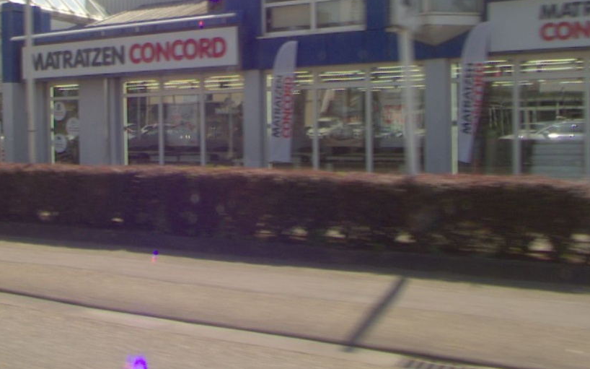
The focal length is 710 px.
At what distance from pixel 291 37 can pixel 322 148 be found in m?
4.46

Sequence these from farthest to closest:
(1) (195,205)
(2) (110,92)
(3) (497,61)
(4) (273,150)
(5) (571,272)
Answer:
1. (2) (110,92)
2. (4) (273,150)
3. (3) (497,61)
4. (1) (195,205)
5. (5) (571,272)

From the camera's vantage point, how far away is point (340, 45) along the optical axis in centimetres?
1515

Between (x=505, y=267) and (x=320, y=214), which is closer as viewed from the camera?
(x=505, y=267)

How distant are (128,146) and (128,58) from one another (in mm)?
5509

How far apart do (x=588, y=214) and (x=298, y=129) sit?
12.7 meters

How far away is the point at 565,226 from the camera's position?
720 centimetres

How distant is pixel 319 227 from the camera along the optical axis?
26.1 feet

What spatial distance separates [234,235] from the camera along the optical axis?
8.39m

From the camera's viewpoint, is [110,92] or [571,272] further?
[110,92]

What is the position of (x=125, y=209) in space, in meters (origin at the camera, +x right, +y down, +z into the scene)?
(-2.14, 0.31, 8.75)

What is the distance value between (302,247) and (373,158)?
7843 millimetres

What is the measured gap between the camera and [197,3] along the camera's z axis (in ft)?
70.4

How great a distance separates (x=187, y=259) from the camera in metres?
7.79

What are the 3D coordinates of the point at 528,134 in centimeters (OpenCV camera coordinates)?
(529, -115, 1753)

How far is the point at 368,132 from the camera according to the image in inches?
603

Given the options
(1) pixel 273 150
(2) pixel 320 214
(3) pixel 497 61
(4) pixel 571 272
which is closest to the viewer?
(4) pixel 571 272

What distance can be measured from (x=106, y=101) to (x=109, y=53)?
1.30 metres

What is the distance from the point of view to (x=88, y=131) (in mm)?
17882

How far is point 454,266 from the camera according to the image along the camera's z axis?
7206 mm

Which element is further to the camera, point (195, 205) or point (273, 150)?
point (273, 150)

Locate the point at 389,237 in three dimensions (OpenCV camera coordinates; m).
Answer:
(0.94, 0.52, 7.66)

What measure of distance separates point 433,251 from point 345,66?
8.55 meters
